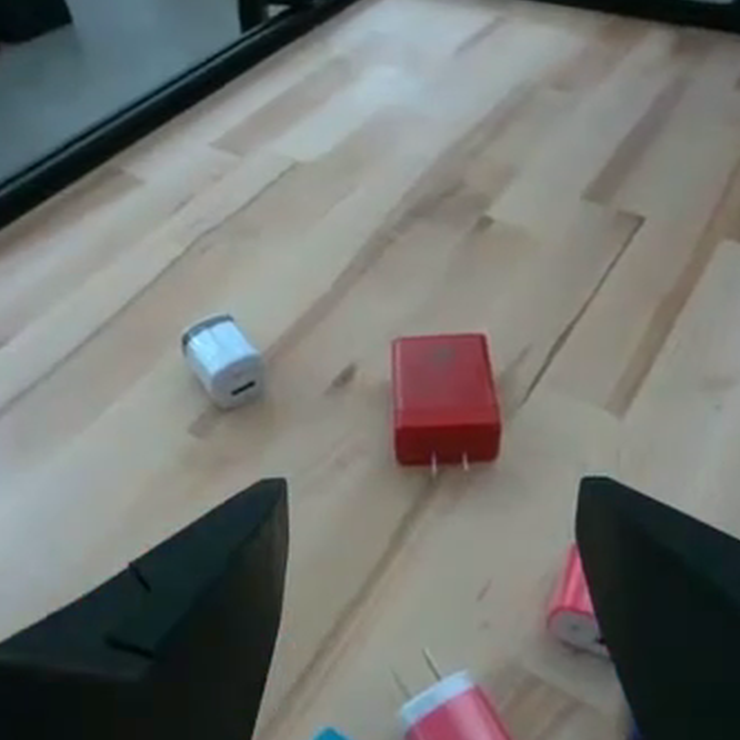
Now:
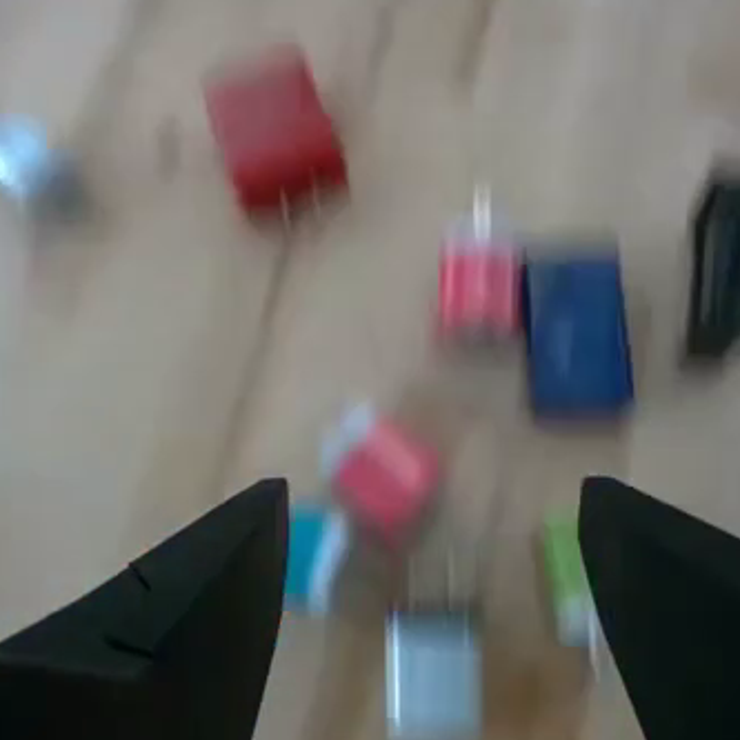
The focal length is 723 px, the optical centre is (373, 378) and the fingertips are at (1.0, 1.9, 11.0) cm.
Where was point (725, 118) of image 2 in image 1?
out of view
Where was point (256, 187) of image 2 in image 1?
[415, 436]
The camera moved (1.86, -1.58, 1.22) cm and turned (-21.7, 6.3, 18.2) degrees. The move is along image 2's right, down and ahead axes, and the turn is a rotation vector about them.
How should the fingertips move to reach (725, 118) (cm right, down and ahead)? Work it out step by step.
Match in image 1: out of view, so can't triangulate
Depth ≈ 28.1 cm
Right of the camera ≈ 13.9 cm
Down from the camera ≈ -10.2 cm
From the fingertips = (right, down, depth) - fingertips = (13.9, -10.2, 28.1) - (1.0, 1.9, 11.0) = (12.9, -12.1, 17.1) cm
Would the fingertips close on that exact spot? no
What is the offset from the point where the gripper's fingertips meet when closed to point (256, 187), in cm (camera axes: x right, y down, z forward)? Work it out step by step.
Match in image 1: (415, 436)
Lens distortion: small
With the camera's turn undone = (415, 436) rotated by (21.7, -6.3, -18.2) degrees = (308, 156)
Disparity in x = 308 - 256 = 52 px
Pixels from centre = 308 - 373 = -65 px
Depth = (focal length * move right - pixels from centre * move ahead) / disparity = (723 * 1.86 - (-65) * 1.22) / 52 = (1344.78 - (-79.3)) / 52 = 1424.08 / 52 = 27.4 cm
Right of the camera = (x - centre x) * depth / focal length = (256 - 373) * 27.4 / 723 = -4.4 cm
Down from the camera = (y - centre y) * depth / focal length = (187 - 378) * 27.4 / 723 = -7.2 cm
From the fingertips = (right, down, depth) - fingertips = (-4.4, -7.2, 27.4) - (1.0, 1.9, 11.0) = (-5.4, -9.1, 16.4) cm
Would the fingertips close on that exact spot? no
